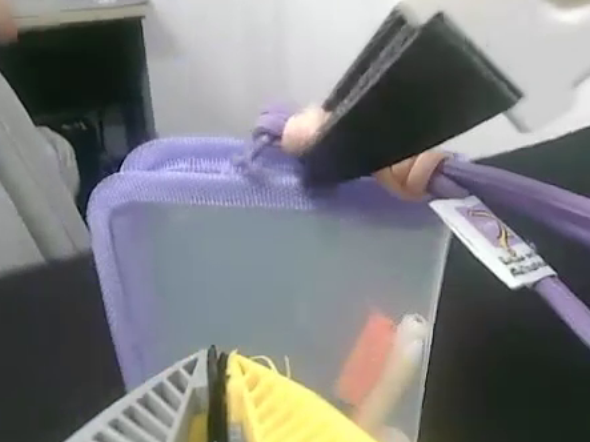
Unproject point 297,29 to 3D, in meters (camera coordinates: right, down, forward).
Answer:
(0.005, -0.401, 1.304)

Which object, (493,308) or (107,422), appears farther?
(493,308)

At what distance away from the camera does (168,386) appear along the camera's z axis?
0.118 m

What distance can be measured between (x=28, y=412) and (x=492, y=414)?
304 mm

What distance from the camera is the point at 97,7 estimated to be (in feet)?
4.714

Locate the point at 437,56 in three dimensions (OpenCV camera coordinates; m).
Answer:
(0.030, -0.034, 0.129)

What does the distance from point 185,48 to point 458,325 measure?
1268 millimetres

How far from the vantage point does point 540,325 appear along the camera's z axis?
471mm

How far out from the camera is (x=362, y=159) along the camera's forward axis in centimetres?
16.9

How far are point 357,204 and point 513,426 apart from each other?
9.88 inches

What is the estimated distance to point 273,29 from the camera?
1.347 m

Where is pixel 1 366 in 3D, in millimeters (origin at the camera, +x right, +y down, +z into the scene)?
(-212, 105, 430)

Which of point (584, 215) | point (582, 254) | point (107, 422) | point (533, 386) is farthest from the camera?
point (582, 254)

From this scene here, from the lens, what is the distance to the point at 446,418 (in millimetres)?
390

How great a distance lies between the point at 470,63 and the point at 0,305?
46.6 centimetres

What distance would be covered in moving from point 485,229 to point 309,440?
0.086m

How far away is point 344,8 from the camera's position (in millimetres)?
1204

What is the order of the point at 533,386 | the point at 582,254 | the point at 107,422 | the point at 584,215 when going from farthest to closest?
the point at 582,254
the point at 533,386
the point at 584,215
the point at 107,422

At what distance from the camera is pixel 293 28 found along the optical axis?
4.293 feet

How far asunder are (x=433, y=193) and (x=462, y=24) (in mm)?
62

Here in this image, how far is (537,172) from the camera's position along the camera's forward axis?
2.345 ft

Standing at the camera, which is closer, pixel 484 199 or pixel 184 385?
pixel 184 385

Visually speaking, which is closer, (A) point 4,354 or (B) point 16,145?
(A) point 4,354
